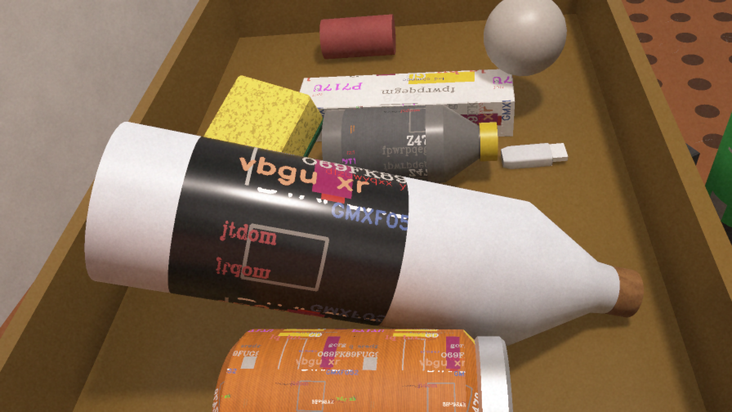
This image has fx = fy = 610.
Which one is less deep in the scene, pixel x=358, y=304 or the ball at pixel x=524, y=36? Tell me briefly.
It looks like pixel x=358, y=304 is nearer.
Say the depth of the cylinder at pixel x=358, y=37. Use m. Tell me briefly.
0.614 m or so.
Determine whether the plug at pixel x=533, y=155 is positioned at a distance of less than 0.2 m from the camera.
no
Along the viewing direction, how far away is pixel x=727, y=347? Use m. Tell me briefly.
0.307 m from the camera.
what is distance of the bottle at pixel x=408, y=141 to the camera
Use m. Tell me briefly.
0.451 m, roughly.
